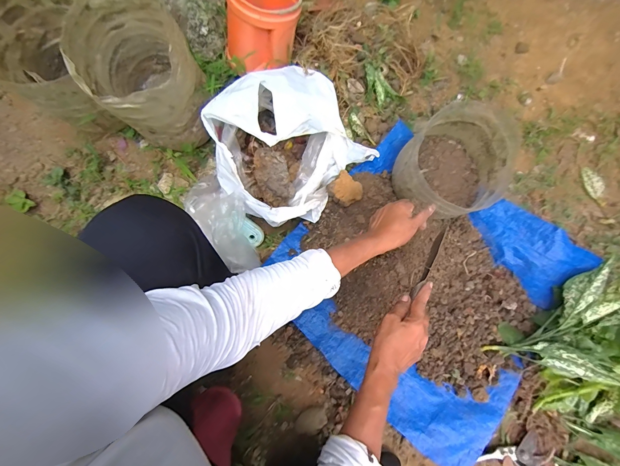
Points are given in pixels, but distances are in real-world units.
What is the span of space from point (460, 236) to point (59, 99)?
83.9 centimetres

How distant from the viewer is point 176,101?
0.494 meters

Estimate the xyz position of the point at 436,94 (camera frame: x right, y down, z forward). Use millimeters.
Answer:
(307, -337, 702)

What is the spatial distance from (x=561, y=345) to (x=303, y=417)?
0.516 metres

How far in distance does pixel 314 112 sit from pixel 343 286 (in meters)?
0.366

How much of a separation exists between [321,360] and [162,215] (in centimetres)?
48.4

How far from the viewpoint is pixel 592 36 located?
654 mm

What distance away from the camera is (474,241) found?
641 mm

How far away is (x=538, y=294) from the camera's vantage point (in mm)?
605

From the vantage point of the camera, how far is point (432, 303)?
61.7cm

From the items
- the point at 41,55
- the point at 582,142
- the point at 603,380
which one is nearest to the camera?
the point at 603,380

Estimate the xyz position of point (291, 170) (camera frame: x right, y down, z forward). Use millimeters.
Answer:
(-41, -138, 645)

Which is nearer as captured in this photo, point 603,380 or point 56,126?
point 603,380

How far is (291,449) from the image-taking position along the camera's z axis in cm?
58.2

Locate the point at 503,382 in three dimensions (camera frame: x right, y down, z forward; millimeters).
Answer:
(393, 303, 587)

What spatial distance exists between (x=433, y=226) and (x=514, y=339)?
0.897 feet

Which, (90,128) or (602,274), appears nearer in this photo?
(602,274)

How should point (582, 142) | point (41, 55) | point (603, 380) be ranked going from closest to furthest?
point (603, 380) < point (41, 55) < point (582, 142)

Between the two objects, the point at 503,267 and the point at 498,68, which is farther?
the point at 498,68

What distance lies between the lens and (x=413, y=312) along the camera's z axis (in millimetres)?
454

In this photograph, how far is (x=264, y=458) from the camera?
592 mm

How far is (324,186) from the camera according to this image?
65.2cm

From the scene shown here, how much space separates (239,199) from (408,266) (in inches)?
14.90
